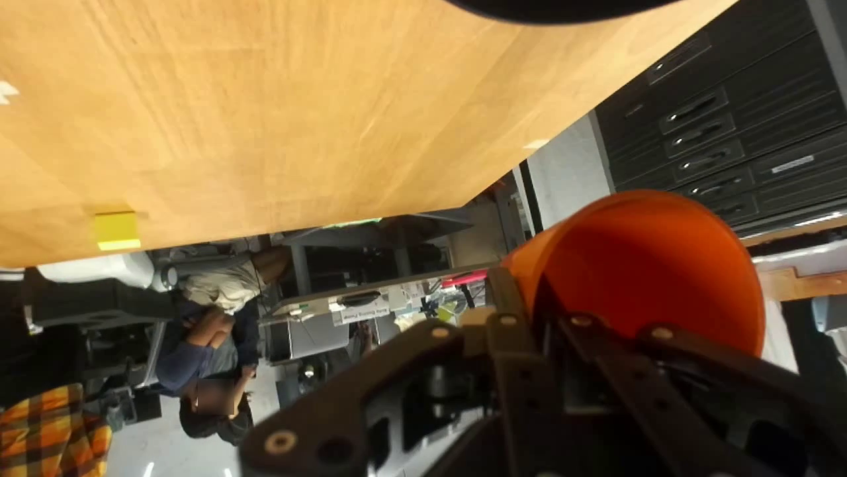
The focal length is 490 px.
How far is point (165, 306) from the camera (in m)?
1.87
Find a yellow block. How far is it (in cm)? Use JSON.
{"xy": [118, 231], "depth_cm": 47.3}
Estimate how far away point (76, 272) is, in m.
1.37
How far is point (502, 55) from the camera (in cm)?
33.1
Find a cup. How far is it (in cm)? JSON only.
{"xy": [655, 265], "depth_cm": 19.0}
